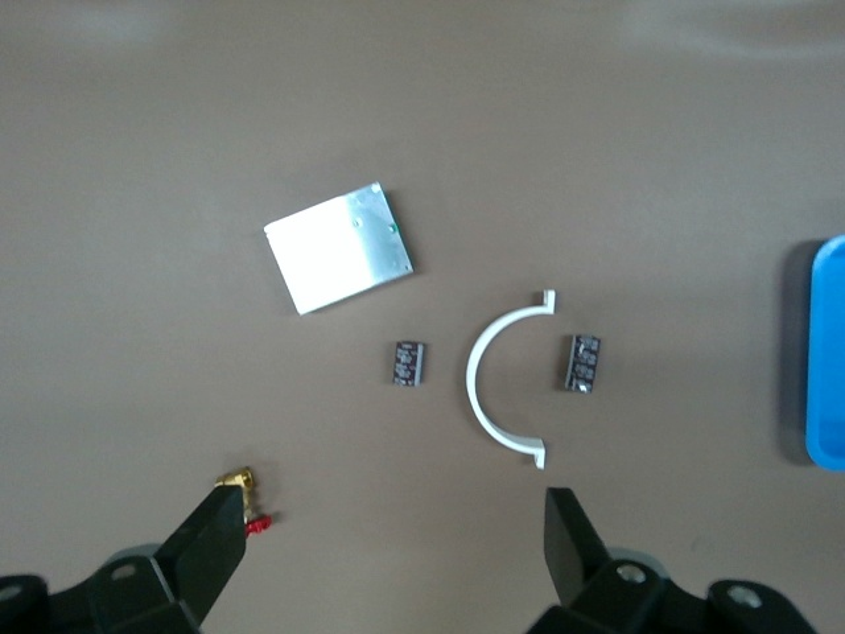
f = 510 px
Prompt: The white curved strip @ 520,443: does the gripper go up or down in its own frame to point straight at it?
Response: Down

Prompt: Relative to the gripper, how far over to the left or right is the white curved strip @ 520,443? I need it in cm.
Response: 11.6 cm to the right

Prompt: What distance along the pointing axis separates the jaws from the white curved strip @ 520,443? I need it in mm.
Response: About 407 mm

